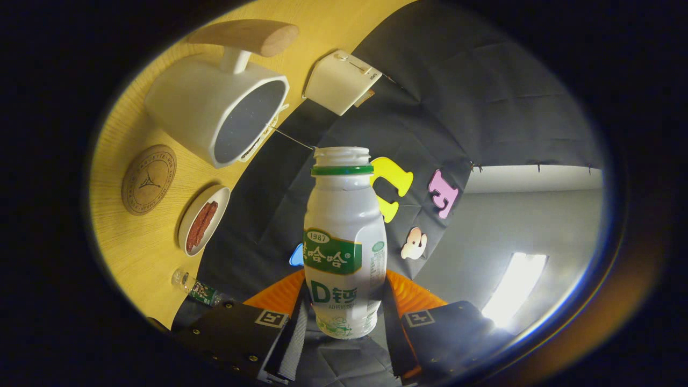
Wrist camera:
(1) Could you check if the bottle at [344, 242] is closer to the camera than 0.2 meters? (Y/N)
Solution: Y
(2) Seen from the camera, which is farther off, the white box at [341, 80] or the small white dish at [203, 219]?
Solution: white box
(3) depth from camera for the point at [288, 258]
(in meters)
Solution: 0.793
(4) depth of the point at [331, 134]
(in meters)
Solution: 0.838
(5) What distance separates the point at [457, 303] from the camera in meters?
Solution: 0.066
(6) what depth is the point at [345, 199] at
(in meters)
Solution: 0.095
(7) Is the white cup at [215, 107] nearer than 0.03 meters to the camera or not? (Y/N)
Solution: N
